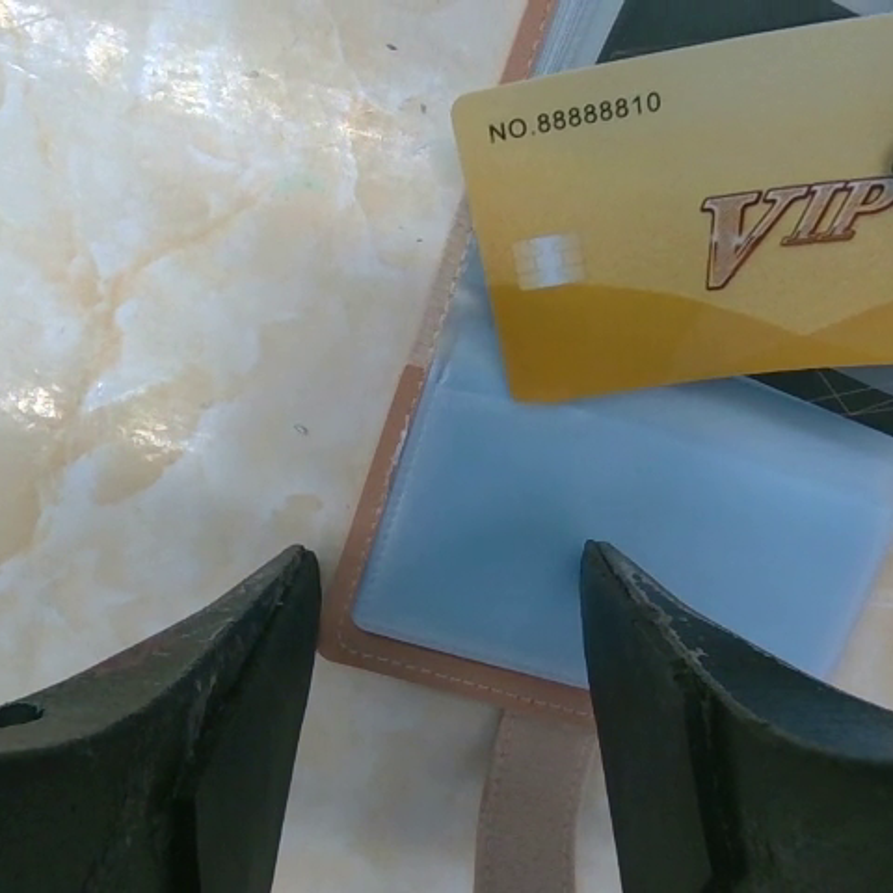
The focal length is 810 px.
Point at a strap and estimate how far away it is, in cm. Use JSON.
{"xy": [542, 754], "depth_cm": 16.4}
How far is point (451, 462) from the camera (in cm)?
13.8
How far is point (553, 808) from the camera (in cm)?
16.6
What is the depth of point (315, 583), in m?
0.142
